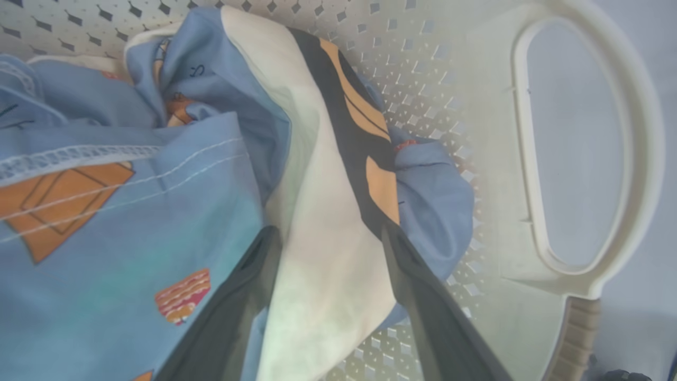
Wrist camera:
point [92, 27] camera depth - 0.101 m
